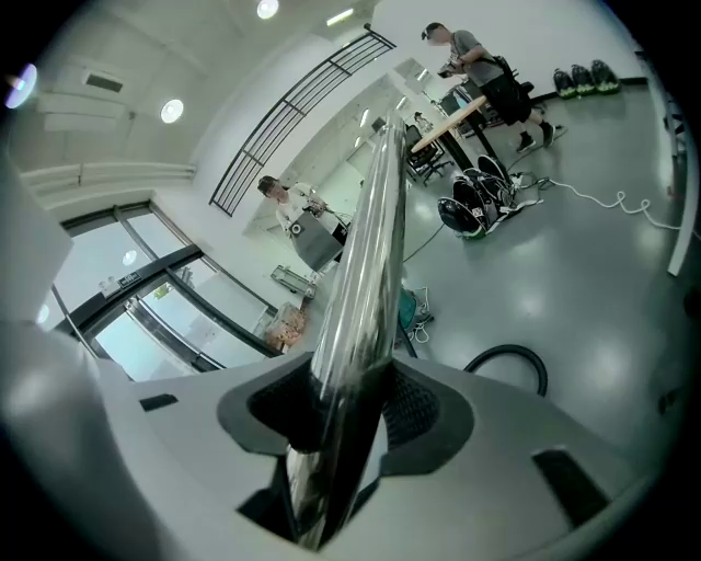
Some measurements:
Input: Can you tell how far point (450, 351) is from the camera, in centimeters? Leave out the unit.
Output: 78.0
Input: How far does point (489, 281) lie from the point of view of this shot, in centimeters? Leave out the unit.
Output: 83.0
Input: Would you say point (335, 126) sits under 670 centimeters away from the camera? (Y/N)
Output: Y
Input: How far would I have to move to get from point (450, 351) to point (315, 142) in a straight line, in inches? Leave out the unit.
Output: 183.5
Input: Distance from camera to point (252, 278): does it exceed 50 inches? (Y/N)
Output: Y
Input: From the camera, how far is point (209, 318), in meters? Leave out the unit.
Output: 2.158
